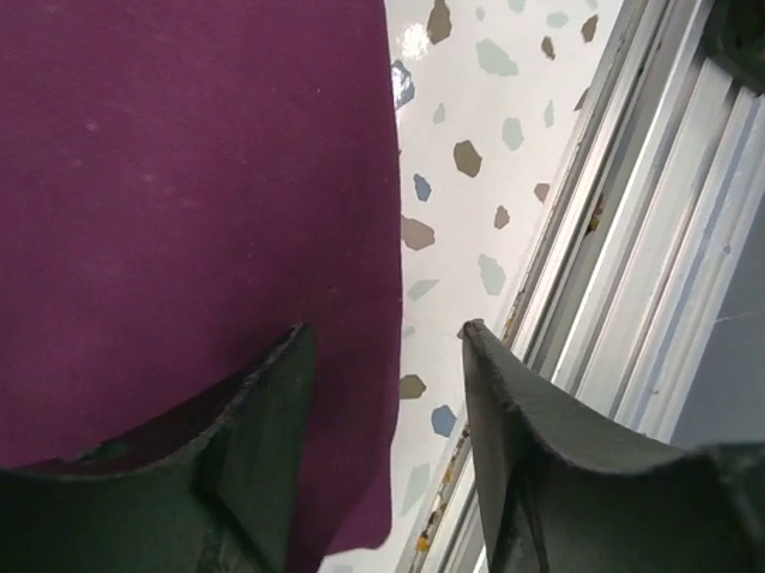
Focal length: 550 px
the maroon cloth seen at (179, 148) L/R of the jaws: left
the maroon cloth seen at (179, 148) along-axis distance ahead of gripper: 5.6 cm
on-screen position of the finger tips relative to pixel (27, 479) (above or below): above
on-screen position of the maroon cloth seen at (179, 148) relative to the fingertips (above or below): above
